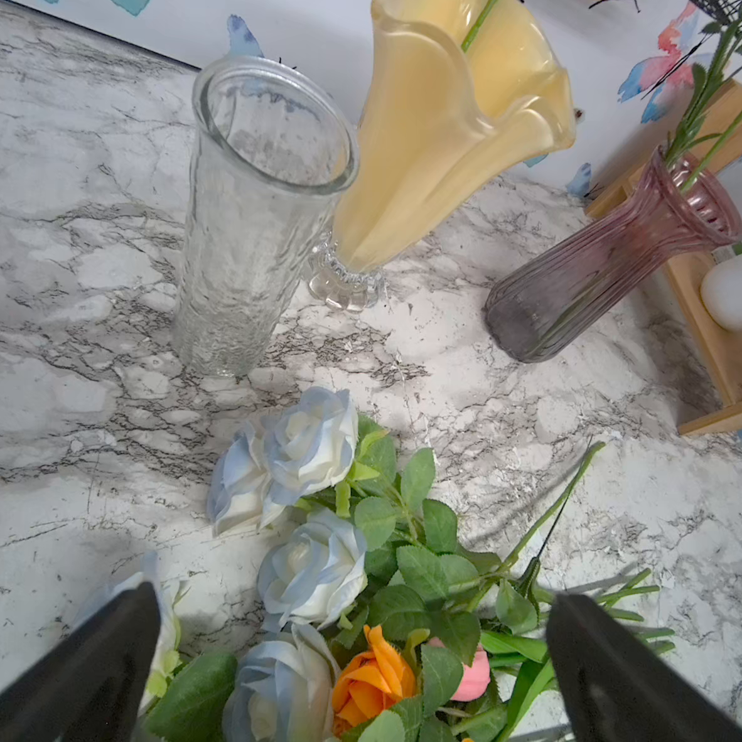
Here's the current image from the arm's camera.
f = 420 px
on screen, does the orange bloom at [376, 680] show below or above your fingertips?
Below.

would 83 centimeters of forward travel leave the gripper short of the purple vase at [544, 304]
No.

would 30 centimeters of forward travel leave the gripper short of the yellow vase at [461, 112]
No.

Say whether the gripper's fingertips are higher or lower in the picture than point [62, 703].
Higher.

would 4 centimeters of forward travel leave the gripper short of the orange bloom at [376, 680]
Yes.

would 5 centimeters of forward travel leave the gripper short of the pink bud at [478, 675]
Yes.

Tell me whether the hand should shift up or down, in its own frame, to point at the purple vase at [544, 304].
down

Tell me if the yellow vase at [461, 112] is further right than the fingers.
Yes.

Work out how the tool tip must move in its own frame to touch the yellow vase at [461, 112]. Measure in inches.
2.2 right, 4.0 up, 7.5 forward

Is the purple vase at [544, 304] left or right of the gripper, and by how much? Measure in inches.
7.5 right

